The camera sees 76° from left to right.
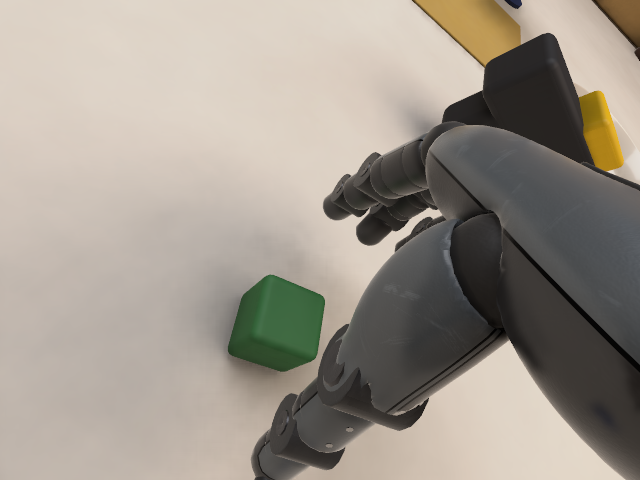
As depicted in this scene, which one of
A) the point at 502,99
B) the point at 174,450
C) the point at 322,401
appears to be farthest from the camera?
the point at 502,99

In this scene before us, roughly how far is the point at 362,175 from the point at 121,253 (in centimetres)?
11.8

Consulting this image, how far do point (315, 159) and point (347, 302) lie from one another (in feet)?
0.34

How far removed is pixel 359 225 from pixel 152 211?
0.11m

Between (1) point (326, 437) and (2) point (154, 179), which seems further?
(2) point (154, 179)

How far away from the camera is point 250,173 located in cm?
25.6

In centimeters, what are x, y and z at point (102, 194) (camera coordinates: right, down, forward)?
(-10.6, -2.2, 20.1)

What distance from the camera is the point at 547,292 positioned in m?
0.07

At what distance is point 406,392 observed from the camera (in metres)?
0.10

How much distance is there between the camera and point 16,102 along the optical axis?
0.20 m

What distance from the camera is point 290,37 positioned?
33.9 centimetres

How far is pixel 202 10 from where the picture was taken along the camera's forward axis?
296mm

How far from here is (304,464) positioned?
0.425 feet

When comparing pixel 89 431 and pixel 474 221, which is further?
pixel 89 431

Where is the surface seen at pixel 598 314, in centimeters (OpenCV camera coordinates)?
(3.9, 1.0, 5.7)

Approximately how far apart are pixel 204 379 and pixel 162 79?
17.8cm

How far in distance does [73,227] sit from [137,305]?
0.150 ft

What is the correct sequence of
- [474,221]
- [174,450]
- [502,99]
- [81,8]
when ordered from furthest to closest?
[502,99]
[81,8]
[174,450]
[474,221]

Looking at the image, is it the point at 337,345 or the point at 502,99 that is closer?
the point at 337,345

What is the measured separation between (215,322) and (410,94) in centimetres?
30.8

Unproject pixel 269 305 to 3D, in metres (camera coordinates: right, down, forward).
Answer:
(-0.023, 0.029, 0.184)

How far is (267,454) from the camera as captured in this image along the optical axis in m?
0.13

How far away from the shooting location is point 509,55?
32.8 centimetres
